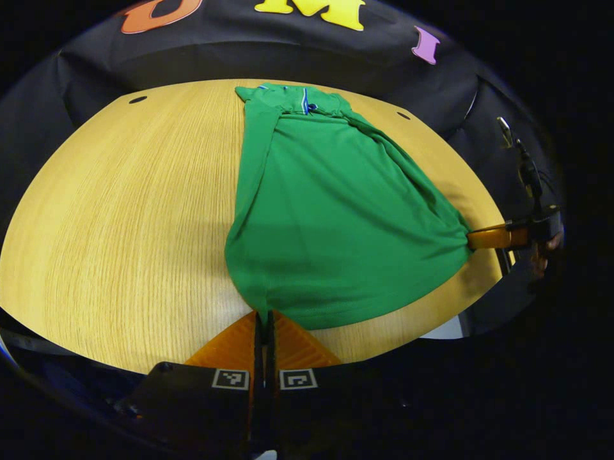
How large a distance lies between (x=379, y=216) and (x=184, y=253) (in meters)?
0.179

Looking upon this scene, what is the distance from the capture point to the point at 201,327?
0.107 m

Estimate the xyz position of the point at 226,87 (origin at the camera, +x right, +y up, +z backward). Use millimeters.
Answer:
(-166, 385, -343)

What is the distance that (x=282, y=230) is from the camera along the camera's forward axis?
16.0 centimetres

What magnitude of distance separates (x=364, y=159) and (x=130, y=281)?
0.963 feet

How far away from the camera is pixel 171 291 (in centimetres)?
11.2

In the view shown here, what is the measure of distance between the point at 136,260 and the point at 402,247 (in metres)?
0.233

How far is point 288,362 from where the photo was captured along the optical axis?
7.8 cm

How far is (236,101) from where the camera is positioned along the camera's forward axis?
0.293 m

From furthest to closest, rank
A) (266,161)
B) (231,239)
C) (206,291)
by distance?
(266,161)
(231,239)
(206,291)

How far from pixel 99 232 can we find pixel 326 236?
0.673ft

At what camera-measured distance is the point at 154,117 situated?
0.225 meters

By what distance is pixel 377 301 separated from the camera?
149 mm

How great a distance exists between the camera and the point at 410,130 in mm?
419

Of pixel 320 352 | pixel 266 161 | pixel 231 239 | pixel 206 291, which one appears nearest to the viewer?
pixel 320 352

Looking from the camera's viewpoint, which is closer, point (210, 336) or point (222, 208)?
point (210, 336)

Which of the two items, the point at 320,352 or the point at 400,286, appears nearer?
the point at 320,352

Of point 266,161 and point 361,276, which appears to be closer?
point 361,276

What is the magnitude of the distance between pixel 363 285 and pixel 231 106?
0.360 metres

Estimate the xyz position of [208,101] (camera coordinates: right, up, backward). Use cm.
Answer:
(-16.9, 28.2, -28.1)

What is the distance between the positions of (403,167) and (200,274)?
0.289 metres

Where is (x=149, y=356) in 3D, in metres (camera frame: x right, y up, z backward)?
(-0.100, -0.099, -0.080)

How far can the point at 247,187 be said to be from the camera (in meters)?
0.174
